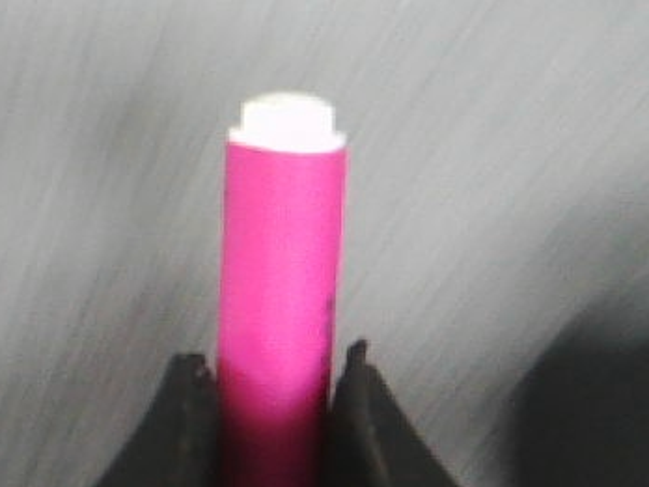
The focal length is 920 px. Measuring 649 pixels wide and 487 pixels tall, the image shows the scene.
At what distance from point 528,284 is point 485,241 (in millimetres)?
15

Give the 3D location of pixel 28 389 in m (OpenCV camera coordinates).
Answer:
(-0.060, 0.029, 0.188)

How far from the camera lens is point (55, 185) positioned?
19.7 centimetres

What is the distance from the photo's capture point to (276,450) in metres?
0.107

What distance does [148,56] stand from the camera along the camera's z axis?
20.9 centimetres

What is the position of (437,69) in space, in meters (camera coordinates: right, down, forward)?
(0.029, -0.044, 0.233)

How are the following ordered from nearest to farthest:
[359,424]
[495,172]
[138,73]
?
[359,424], [138,73], [495,172]

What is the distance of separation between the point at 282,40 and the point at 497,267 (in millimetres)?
76

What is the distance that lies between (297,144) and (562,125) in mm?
159

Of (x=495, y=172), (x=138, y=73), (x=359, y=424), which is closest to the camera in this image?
(x=359, y=424)

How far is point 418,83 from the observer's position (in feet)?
0.758

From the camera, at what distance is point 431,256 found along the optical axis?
223mm

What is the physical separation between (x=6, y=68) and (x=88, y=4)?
0.079ft

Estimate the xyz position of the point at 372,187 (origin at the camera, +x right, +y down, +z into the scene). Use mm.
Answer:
(11, -14, 222)

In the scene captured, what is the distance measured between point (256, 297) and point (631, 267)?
0.163 m

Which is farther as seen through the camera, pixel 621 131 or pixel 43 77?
pixel 621 131

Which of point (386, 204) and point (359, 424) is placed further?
point (386, 204)

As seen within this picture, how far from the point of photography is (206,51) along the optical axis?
0.214 meters

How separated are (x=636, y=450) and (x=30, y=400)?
0.117 m

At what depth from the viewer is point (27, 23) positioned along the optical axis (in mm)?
200

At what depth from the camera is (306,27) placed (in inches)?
8.80

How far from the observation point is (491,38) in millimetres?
240

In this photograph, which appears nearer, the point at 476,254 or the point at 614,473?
the point at 614,473
